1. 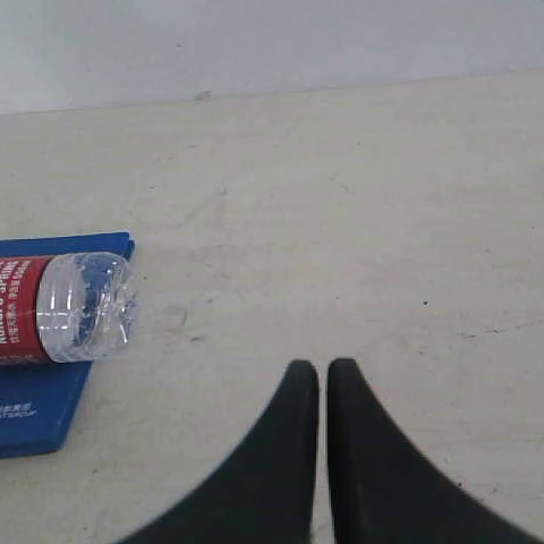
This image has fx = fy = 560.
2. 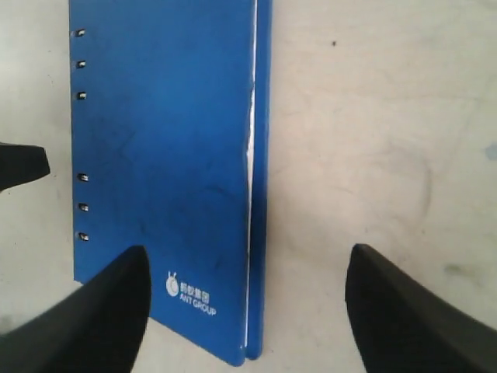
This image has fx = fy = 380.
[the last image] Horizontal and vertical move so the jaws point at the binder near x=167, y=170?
left by 3.8 cm, up by 0.6 cm
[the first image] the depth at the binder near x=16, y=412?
about 31.7 cm
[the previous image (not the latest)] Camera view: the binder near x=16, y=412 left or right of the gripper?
left
